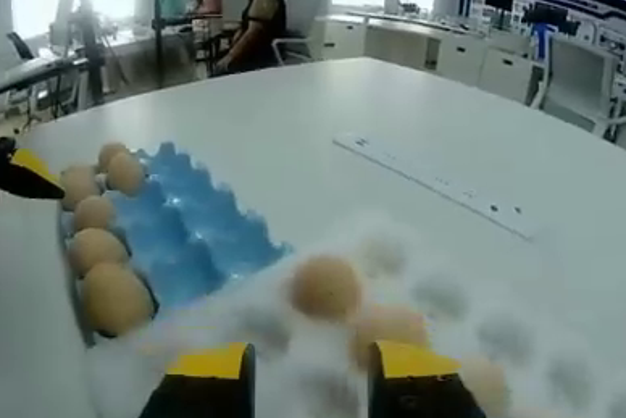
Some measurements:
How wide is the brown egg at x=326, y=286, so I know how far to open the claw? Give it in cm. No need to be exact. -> 4
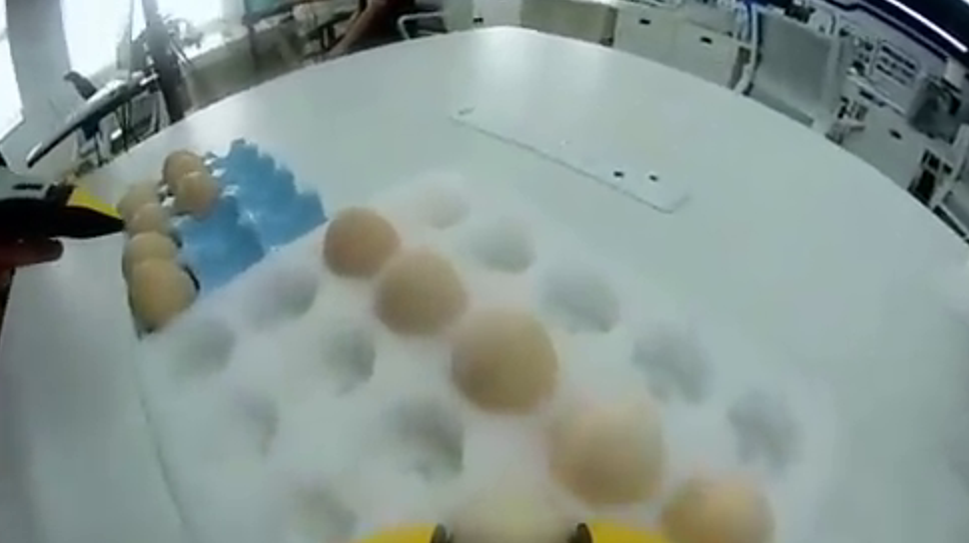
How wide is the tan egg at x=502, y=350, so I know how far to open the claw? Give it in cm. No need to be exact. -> 4
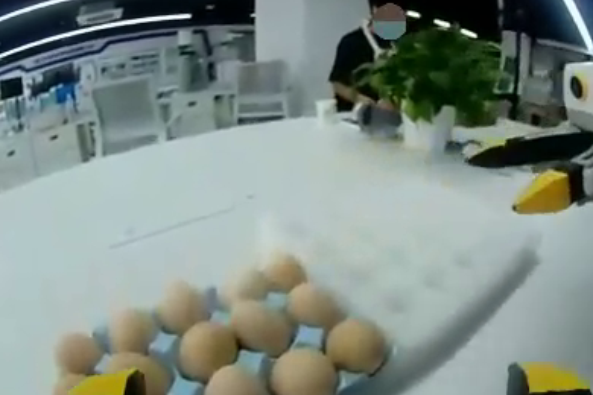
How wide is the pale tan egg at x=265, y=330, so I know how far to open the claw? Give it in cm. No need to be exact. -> 4
